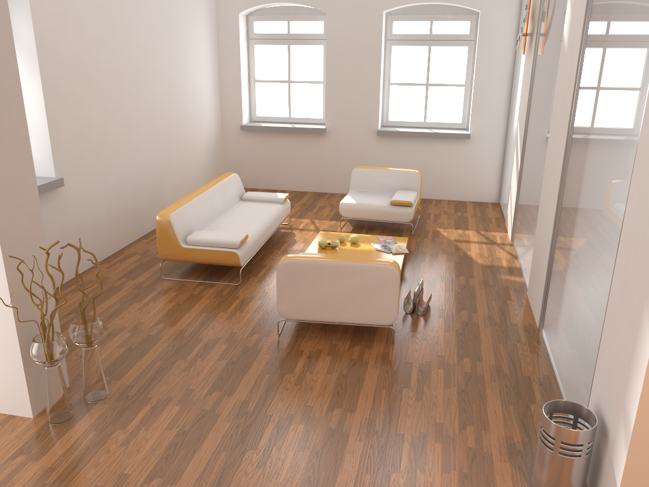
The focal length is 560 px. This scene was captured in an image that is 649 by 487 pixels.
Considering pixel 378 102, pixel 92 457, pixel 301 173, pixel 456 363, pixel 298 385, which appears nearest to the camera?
pixel 92 457

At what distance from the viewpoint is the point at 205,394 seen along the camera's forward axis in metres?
3.63

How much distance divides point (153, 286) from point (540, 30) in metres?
4.62

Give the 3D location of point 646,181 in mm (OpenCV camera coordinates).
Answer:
(1373, -263, 2395)

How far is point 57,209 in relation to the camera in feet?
16.9

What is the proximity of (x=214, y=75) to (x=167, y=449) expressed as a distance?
642 centimetres

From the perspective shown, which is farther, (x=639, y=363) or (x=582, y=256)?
(x=582, y=256)

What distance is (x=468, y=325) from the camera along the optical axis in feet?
15.0

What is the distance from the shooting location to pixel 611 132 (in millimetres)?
3026

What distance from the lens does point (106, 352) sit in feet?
13.5

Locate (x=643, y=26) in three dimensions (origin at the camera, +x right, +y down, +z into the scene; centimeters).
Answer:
(150, -102, 264)

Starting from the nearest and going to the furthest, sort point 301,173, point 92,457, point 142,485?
point 142,485
point 92,457
point 301,173

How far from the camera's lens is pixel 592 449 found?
2853 mm

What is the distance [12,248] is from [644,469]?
10.8 feet

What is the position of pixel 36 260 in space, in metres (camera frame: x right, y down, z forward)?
(-1.62, 0.10, 3.16)

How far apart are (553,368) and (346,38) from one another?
5.70 meters

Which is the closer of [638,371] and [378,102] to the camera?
[638,371]

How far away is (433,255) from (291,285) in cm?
242

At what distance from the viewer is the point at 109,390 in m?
3.66

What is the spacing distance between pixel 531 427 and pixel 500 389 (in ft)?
1.32

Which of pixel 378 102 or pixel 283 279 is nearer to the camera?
pixel 283 279

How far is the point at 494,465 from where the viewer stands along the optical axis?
9.94 ft

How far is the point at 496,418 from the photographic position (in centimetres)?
342
